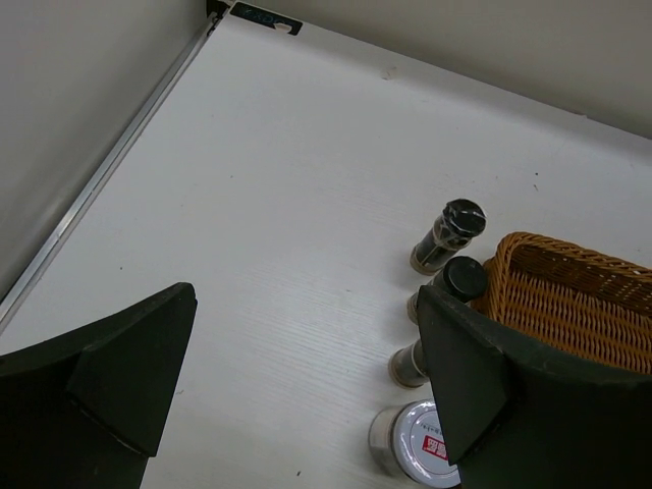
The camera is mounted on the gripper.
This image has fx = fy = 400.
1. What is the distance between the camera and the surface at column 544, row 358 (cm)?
7.8 cm
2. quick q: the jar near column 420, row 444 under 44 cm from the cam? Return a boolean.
True
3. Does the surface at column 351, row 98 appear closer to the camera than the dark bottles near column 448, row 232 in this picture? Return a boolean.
False
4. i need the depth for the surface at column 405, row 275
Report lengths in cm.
45.6 cm
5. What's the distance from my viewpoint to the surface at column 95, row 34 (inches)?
17.5 in
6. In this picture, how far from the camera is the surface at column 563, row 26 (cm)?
53.2 cm
